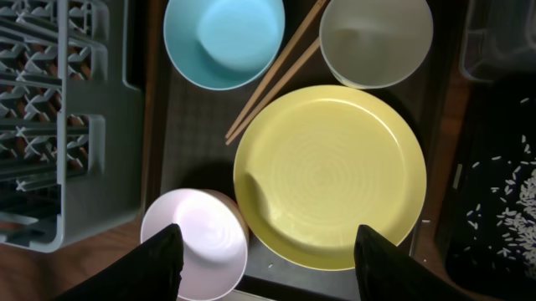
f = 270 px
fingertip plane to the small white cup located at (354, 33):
21.3 centimeters.
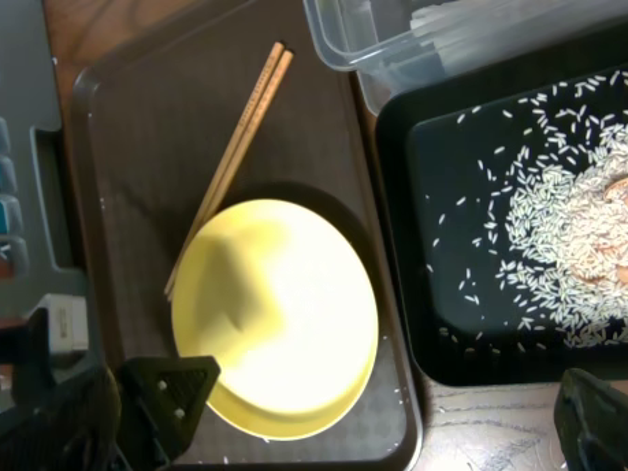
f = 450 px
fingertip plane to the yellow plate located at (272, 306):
23.7 centimeters.
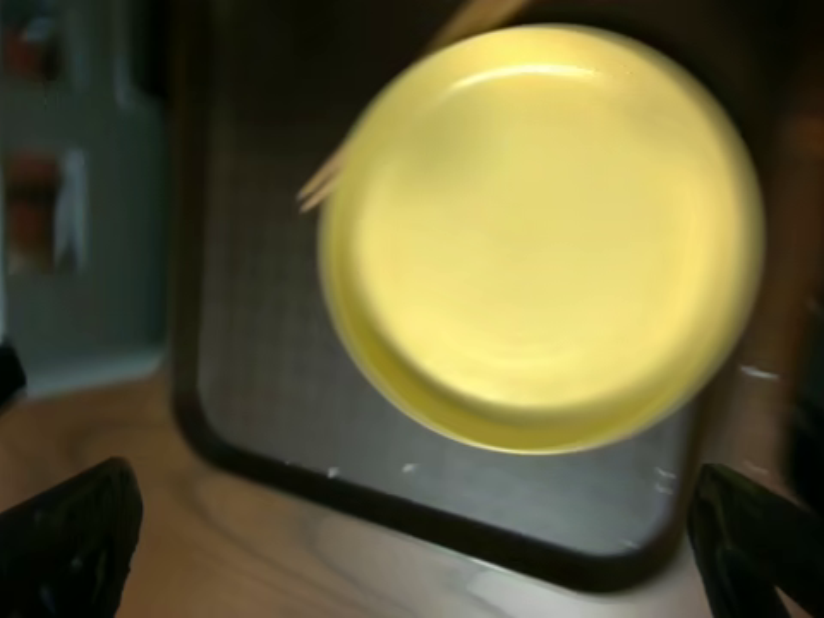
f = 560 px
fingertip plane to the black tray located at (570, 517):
13.0 centimeters.
